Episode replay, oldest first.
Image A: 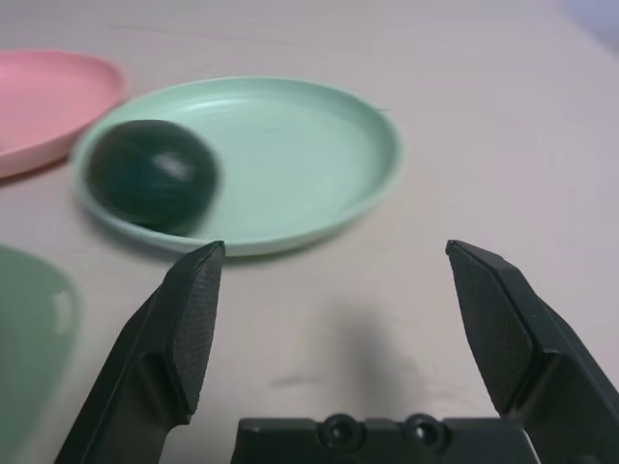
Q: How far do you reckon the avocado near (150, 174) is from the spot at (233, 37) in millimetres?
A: 326
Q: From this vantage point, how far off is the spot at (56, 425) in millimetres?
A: 132
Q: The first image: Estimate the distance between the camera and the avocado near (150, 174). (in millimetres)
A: 162
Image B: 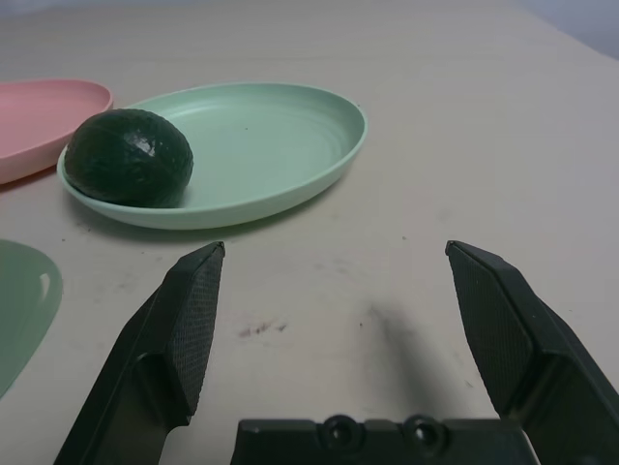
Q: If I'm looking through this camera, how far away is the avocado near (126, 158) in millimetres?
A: 172
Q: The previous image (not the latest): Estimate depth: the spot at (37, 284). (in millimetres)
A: 176
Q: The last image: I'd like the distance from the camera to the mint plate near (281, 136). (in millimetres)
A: 263
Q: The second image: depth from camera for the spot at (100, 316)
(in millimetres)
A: 159
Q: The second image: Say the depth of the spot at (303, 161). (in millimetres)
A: 238
